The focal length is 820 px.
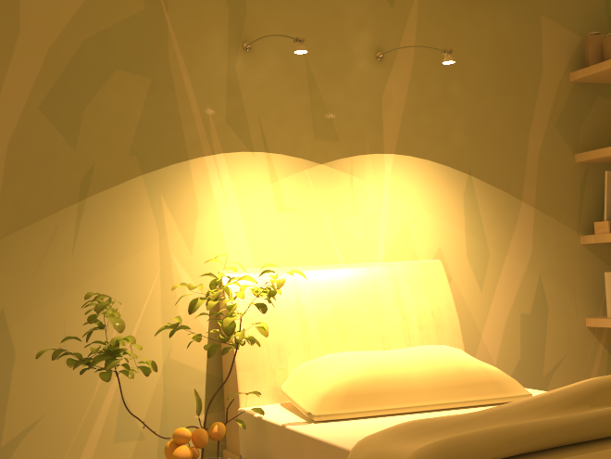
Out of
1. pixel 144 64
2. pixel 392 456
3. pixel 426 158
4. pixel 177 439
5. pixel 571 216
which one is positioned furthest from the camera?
pixel 571 216

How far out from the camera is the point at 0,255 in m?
2.89

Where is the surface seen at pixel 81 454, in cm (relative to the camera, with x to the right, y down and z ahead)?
(-81, 81, 295)

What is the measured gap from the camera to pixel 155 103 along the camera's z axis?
3.16m

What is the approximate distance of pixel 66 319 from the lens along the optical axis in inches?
117

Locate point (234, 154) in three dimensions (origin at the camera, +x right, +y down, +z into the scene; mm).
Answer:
(-283, -299, 3285)

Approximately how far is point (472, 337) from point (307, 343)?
3.02 ft

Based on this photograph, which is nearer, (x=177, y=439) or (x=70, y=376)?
(x=177, y=439)

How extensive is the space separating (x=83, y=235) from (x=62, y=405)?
0.62 metres

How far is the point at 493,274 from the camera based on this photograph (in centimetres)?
378

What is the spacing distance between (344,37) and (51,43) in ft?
4.02

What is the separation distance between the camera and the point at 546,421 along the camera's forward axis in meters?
1.89

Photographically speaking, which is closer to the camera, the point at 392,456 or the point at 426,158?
the point at 392,456

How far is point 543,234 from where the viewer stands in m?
3.92

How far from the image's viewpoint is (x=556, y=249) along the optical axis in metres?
3.94

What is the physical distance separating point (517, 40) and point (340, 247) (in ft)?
4.56

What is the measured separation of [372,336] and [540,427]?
146cm

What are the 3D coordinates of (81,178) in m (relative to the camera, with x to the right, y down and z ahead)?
(-0.82, -0.19, 3.03)

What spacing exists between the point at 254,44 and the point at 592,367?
7.32ft

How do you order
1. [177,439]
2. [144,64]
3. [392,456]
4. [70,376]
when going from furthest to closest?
[144,64] → [70,376] → [177,439] → [392,456]

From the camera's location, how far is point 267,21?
3.39 m

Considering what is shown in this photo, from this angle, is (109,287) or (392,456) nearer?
(392,456)

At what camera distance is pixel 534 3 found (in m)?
3.99
